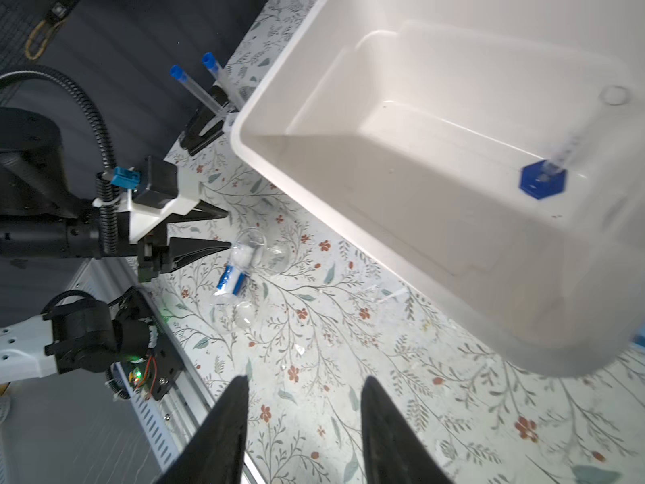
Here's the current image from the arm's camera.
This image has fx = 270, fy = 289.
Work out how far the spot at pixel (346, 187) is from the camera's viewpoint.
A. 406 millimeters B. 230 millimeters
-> A
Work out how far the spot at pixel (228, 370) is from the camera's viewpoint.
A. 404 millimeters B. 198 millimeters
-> A
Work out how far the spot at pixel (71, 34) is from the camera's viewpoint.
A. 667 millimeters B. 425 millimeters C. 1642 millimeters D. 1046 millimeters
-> B
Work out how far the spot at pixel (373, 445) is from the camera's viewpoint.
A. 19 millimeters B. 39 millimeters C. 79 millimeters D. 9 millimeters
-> C
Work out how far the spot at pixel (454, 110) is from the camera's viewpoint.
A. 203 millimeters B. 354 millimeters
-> B
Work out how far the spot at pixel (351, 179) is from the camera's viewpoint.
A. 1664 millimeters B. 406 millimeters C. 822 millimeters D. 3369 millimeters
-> B
